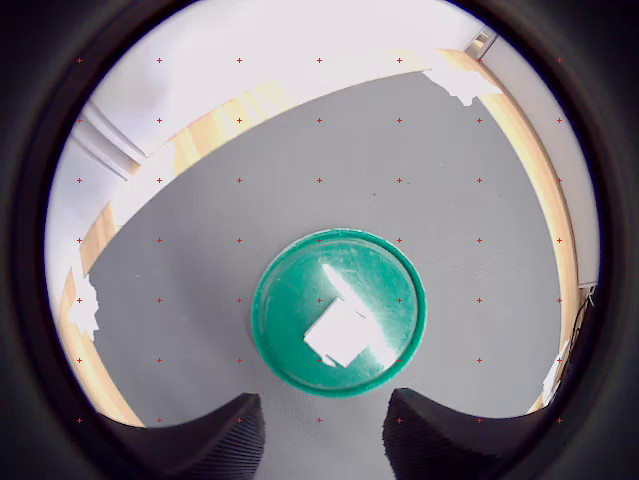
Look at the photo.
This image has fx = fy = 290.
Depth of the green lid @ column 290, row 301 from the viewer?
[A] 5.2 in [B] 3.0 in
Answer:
[A] 5.2 in
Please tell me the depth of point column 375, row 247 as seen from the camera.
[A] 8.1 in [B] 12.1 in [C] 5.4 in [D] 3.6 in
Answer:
[C] 5.4 in
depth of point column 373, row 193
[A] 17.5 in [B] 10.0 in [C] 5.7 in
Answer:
[C] 5.7 in
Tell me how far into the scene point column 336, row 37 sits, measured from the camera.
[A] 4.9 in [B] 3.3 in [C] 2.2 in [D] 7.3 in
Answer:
[A] 4.9 in
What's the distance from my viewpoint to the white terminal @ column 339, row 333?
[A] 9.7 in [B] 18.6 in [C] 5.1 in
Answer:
[C] 5.1 in
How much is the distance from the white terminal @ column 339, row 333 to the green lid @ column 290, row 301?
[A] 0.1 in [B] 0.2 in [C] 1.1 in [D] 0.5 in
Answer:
[C] 1.1 in
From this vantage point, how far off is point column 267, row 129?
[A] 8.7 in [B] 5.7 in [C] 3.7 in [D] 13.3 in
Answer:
[B] 5.7 in
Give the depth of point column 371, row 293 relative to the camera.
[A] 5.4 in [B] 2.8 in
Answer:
[A] 5.4 in
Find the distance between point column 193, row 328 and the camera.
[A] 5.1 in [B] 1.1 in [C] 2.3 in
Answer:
[A] 5.1 in
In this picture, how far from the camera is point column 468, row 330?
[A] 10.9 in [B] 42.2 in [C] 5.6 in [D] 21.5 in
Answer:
[C] 5.6 in
